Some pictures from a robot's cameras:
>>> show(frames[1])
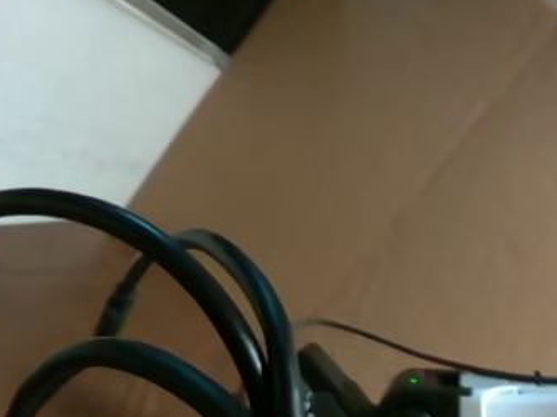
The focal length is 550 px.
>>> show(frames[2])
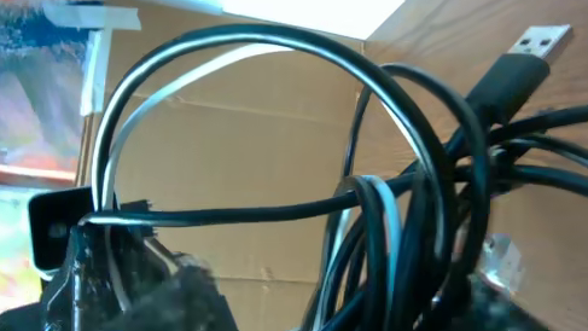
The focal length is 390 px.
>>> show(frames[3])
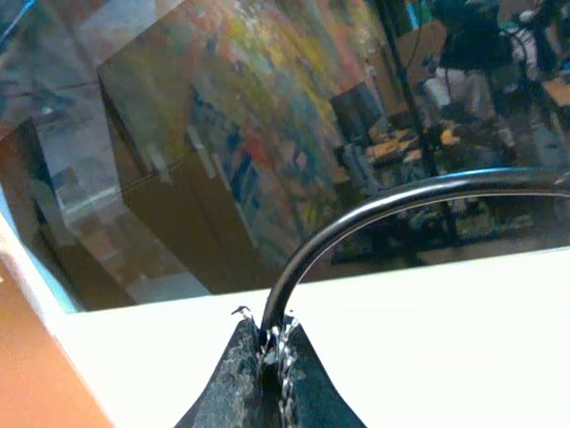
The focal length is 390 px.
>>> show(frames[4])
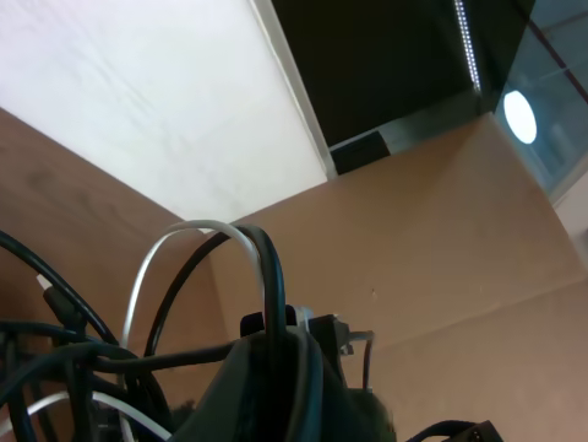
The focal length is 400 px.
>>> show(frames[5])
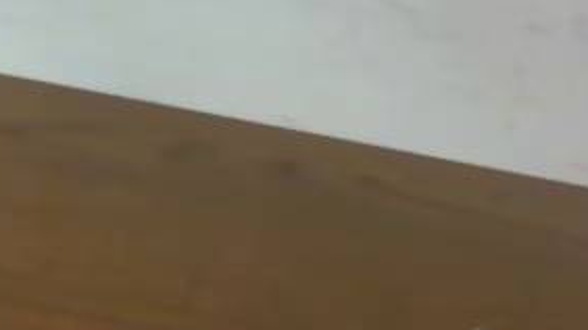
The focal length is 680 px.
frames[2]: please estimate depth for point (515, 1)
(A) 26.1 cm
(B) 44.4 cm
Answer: (B)
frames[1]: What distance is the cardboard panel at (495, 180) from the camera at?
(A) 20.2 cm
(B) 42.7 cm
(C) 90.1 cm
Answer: (C)
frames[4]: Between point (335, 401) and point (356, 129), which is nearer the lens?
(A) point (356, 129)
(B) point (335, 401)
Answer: (B)
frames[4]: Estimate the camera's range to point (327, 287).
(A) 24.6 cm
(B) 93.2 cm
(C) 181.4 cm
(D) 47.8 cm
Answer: (B)
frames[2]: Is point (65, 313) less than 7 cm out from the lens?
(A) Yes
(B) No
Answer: (B)
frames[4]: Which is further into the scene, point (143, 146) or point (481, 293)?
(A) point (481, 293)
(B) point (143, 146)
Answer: (A)
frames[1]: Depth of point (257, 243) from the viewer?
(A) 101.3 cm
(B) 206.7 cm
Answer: (A)
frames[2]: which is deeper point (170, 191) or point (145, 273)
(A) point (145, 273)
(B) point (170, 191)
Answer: (B)
